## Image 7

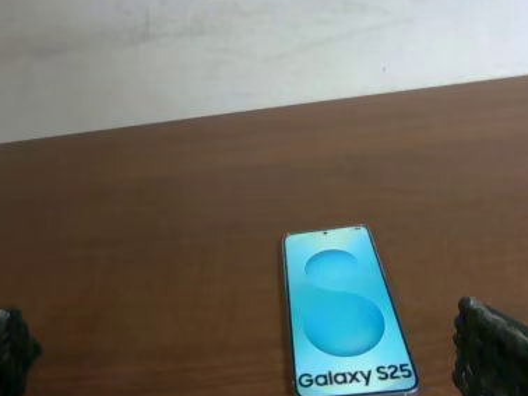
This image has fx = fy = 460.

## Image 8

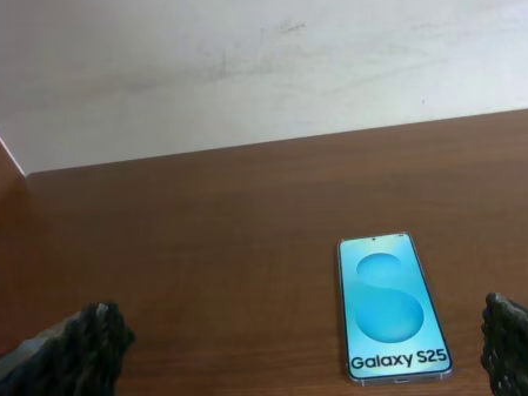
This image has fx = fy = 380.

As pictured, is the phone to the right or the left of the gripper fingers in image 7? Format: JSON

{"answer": "right"}

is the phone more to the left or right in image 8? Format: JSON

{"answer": "right"}

